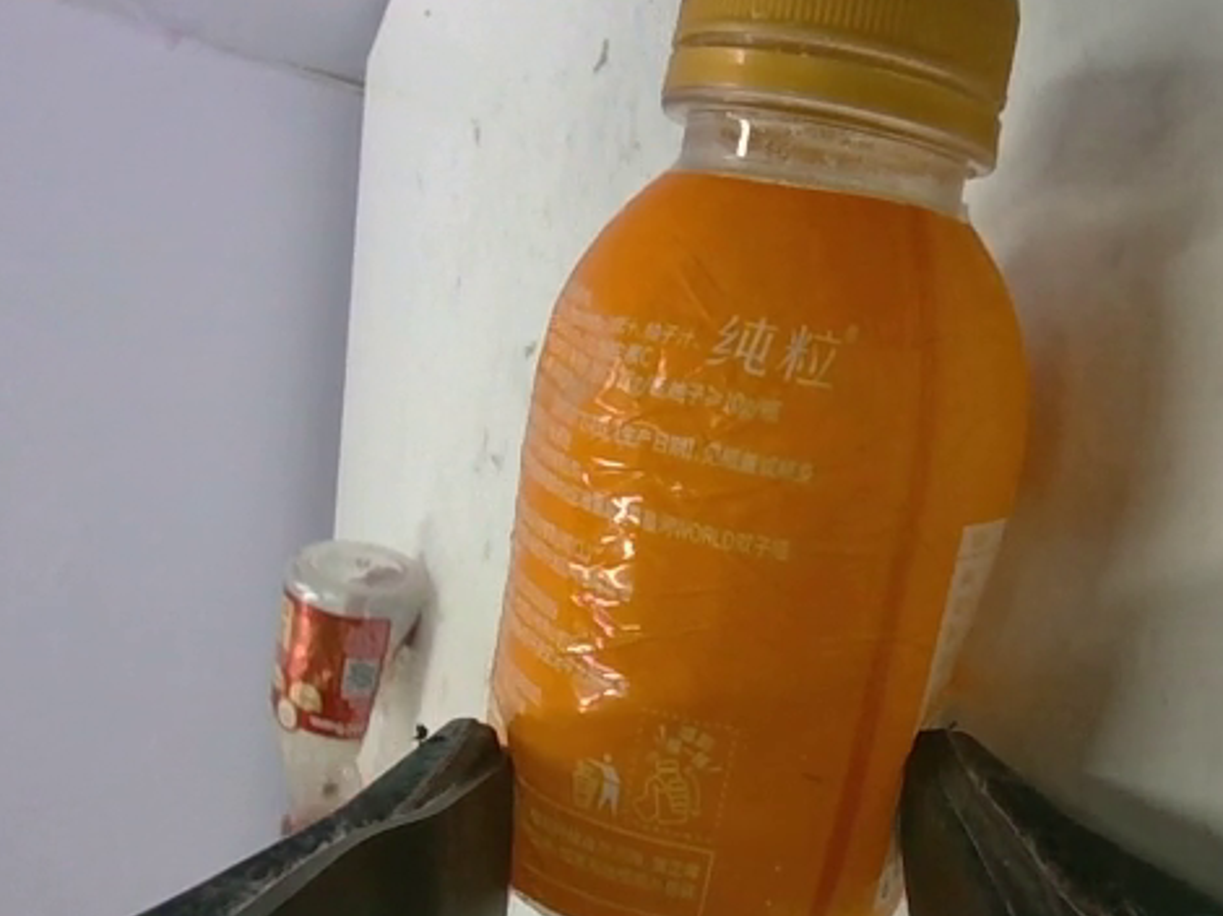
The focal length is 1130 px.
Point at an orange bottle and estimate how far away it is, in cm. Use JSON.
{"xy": [779, 404], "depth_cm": 11.7}
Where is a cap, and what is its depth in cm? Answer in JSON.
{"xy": [878, 53], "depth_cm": 11.6}
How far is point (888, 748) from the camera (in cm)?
13.0
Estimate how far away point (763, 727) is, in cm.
12.4
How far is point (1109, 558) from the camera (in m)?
0.141
